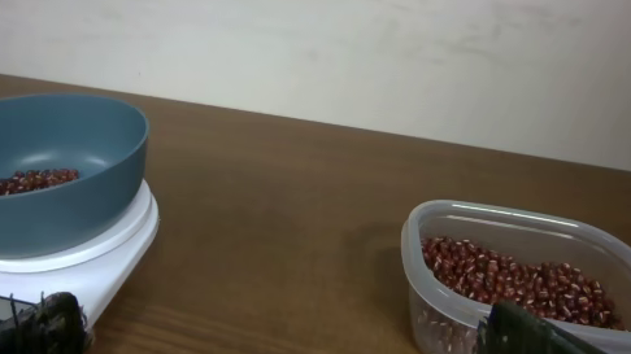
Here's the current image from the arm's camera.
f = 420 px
**Question:** What's the depth to the spot at pixel 426,17?
**Answer:** 0.548 m

**Question:** Order the spot at pixel 408,96 and the spot at pixel 116,293 by distance to the camera: which is closest?
**Answer:** The spot at pixel 116,293

**Question:** From where this photo was taken, how far away is the spot at pixel 629,70?
**Answer:** 0.554 m

**Question:** I need the actual distance from the spot at pixel 230,100 to the spot at pixel 426,17, not the on-screen one.
**Answer:** 0.302 m

**Question:** Checking: how far is the spot at pixel 618,332 from my camera right now?
**Answer:** 0.243 m

**Question:** I'm wondering how far the spot at pixel 408,96 is from the spot at pixel 618,332.
**Answer:** 0.414 m

**Question:** Please compute the straight-line distance between the spot at pixel 209,232 and the spot at pixel 116,293.
**Answer:** 0.099 m

